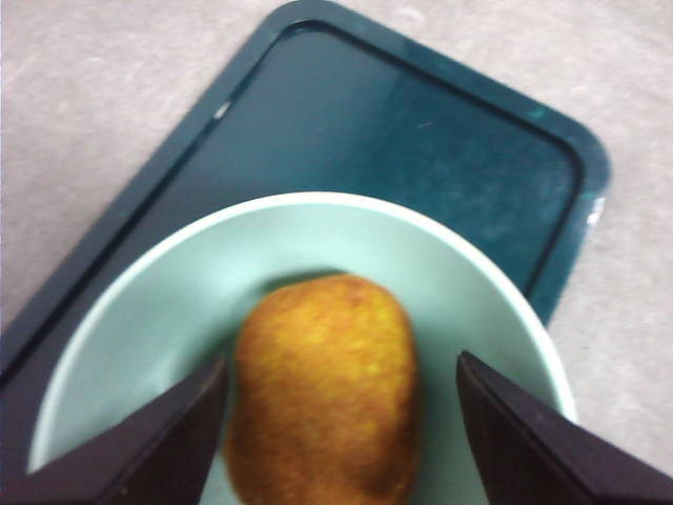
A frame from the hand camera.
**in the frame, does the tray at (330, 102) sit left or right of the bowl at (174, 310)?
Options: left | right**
right

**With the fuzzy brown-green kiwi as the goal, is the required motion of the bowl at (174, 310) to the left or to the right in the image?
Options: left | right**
right

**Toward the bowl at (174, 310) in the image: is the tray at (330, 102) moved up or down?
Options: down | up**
down

